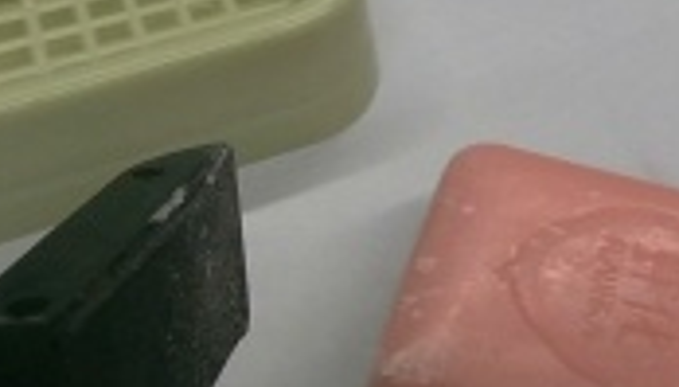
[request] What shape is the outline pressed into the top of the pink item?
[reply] a rounded oval
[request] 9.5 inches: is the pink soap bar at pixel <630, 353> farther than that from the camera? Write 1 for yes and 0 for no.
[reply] 0
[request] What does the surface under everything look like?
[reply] a plain, pale grey surface
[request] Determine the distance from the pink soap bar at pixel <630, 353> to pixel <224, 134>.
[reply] 3.6 inches
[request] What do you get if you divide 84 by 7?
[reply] Dividing 84 by 7 gives 12.
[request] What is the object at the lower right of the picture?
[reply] a bar of soap
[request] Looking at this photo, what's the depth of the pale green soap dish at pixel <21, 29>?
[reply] 7.5 inches
